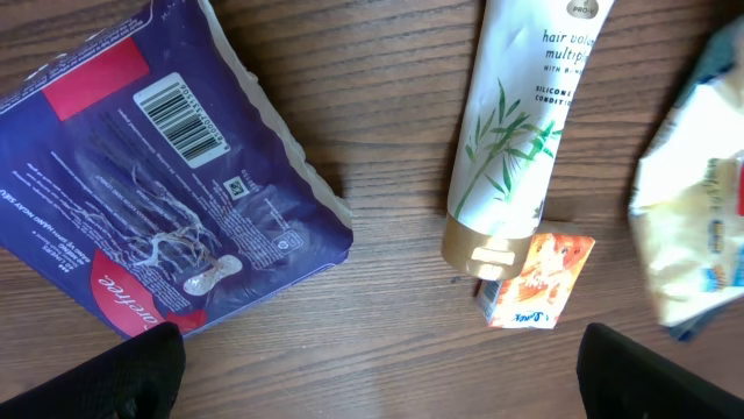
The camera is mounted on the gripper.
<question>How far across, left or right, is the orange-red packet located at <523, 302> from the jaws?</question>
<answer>Maybe 10.0 centimeters right.</answer>
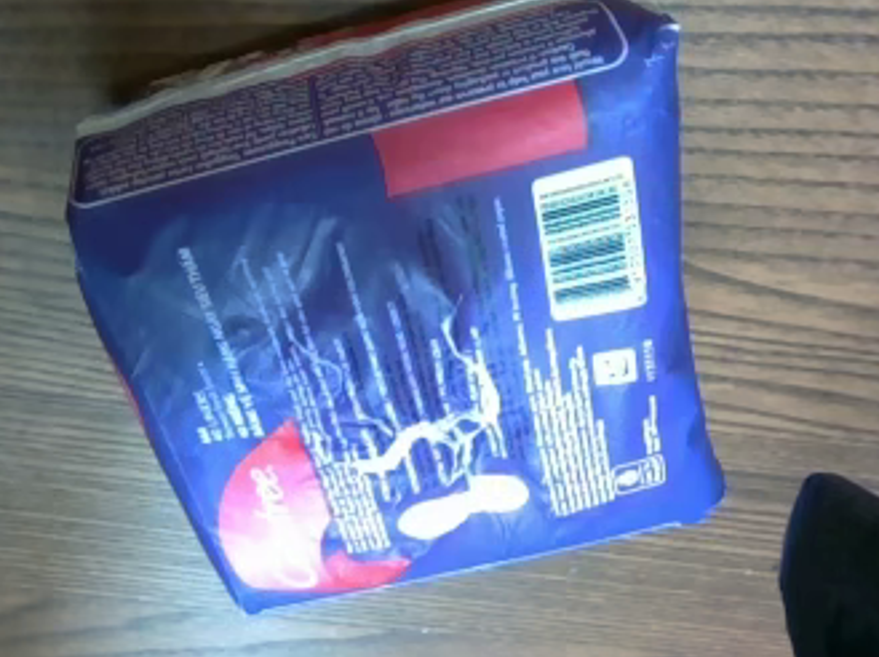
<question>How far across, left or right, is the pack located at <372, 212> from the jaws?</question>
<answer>Maybe 1.2 centimeters right.</answer>
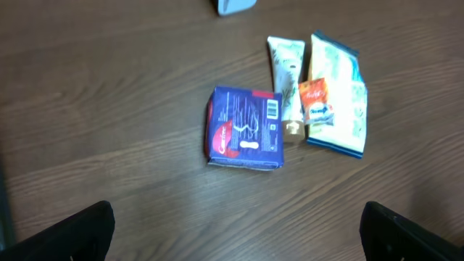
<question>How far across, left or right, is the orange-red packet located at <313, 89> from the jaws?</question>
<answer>Maybe 13.9 centimeters right.</answer>
